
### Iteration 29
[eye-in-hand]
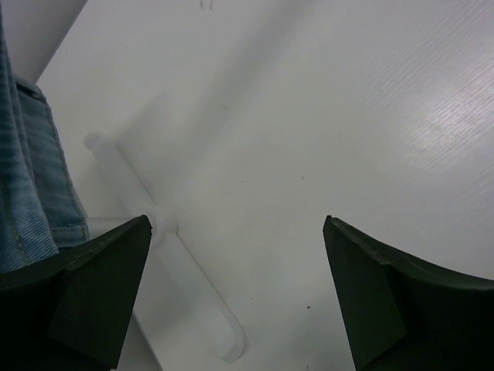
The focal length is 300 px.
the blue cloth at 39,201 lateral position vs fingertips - left: 0.11 meters
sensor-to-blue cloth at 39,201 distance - 0.16 meters

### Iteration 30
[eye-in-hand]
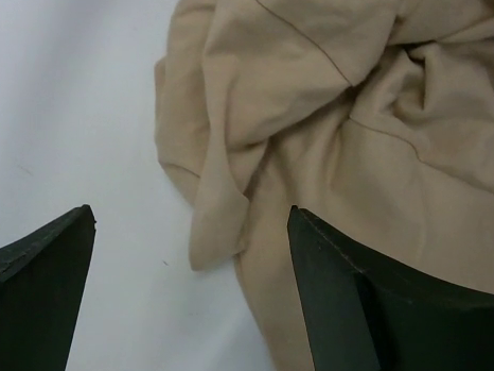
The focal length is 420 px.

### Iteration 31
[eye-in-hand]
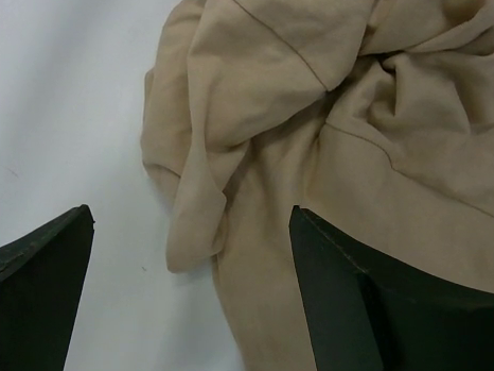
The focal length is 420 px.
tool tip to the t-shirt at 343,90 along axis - 0.09 meters
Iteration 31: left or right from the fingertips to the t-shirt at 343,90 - right
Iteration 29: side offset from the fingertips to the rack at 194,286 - left: 0.06 meters
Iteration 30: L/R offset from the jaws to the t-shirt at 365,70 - right: 0.08 meters
